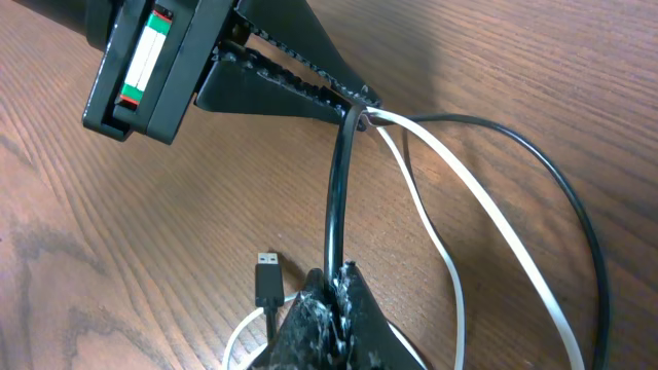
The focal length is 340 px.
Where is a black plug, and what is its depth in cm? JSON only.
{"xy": [270, 297], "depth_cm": 17.4}
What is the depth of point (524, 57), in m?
0.221
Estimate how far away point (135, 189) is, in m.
0.257
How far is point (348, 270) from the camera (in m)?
0.089
